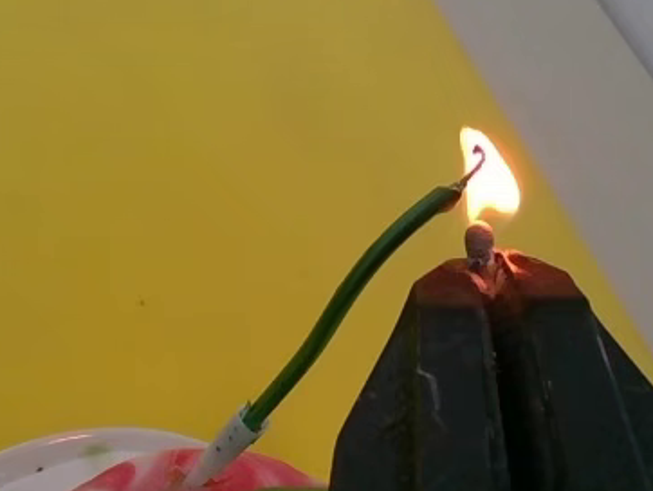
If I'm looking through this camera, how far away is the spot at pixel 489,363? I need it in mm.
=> 69 millimeters.
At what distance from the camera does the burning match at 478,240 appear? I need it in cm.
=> 9.7 centimeters.
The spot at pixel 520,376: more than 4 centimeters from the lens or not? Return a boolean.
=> True
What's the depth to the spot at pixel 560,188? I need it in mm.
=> 431 millimeters.
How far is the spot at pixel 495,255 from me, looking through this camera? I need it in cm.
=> 9.4 centimeters.
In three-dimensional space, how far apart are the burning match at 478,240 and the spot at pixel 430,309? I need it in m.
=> 0.023 meters.
